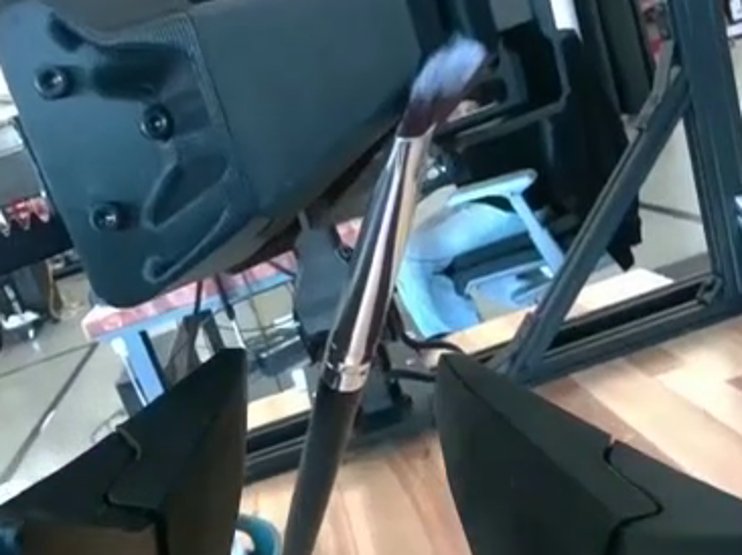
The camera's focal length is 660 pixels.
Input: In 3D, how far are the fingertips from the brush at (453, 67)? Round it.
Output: 0.06 m
